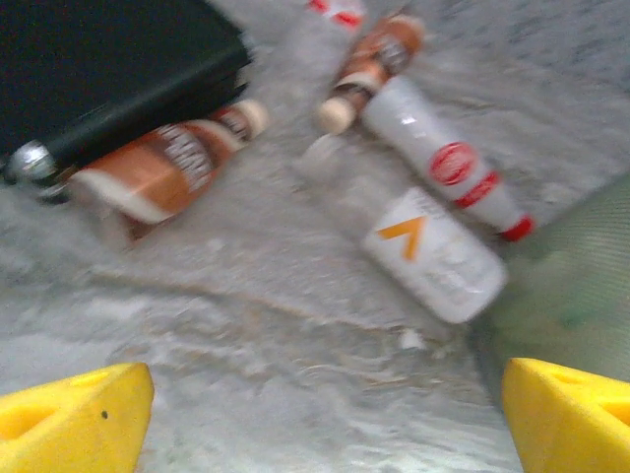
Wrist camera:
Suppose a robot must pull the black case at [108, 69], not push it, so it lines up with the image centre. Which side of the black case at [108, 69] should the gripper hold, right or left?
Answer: right
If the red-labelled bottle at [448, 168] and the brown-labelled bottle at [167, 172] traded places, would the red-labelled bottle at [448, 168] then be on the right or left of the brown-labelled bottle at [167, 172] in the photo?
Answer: left
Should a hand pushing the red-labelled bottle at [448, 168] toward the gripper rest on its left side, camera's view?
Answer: no
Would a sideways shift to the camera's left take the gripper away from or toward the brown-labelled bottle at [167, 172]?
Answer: toward
